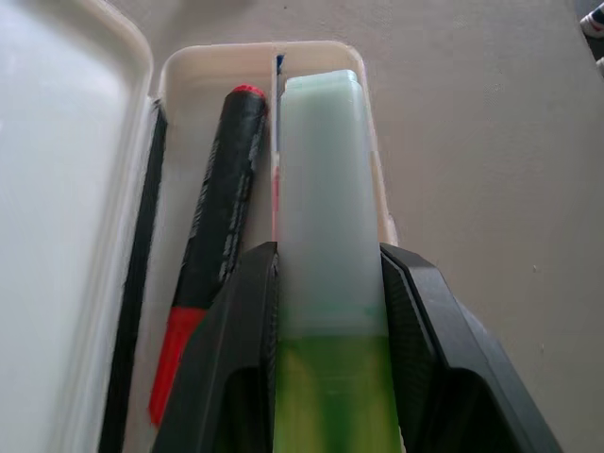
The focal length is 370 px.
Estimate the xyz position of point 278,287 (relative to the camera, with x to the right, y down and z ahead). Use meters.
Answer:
(-0.005, 0.013, 0.084)

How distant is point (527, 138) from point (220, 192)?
13.2 cm

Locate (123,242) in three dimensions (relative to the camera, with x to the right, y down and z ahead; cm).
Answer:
(-6.3, 0.5, 13.0)

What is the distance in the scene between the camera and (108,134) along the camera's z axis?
13.8 cm

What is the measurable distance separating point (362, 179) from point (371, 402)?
5.1cm

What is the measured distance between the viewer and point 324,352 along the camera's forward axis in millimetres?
78

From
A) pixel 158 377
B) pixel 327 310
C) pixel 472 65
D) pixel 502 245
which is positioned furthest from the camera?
pixel 472 65

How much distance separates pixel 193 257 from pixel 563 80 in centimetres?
18.4

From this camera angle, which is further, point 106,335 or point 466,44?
point 466,44

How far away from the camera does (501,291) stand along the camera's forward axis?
0.130 m

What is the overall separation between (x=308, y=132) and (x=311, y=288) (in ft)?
0.139

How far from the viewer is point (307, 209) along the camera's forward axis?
0.090 metres

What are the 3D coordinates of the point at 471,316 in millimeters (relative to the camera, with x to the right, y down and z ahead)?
(30, 16, 65)

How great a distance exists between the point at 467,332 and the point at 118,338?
0.339ft

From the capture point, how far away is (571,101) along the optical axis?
16.6 centimetres

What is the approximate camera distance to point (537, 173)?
0.151 m

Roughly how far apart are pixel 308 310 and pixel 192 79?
0.136 m

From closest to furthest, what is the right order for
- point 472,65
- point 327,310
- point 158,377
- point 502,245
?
point 327,310, point 158,377, point 502,245, point 472,65

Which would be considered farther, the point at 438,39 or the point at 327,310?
the point at 438,39

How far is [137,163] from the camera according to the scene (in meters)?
0.143

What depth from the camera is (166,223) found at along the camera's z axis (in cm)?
14.0

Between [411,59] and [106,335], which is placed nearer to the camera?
[106,335]

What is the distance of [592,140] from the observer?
157mm
